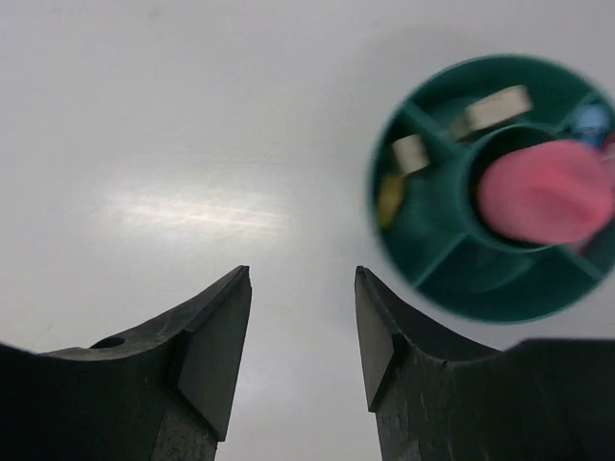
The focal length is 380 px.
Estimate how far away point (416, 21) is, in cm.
29.5
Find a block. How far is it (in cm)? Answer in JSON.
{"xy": [509, 103], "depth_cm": 21.2}
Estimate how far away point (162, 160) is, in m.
0.310
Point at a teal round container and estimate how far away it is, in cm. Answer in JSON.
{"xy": [483, 276], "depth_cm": 27.2}
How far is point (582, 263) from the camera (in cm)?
20.5
